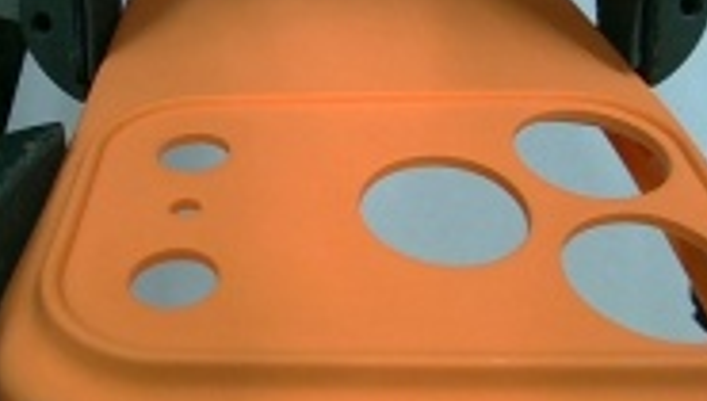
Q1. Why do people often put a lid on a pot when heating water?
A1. A lid traps heat, so the water boils faster.

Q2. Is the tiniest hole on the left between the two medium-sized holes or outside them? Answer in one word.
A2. Between

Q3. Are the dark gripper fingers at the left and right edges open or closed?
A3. Open, spread wide apart

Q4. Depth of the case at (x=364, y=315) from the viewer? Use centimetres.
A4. Its depth is about 6.8 centimeters.

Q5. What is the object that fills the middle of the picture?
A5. An orange phone case

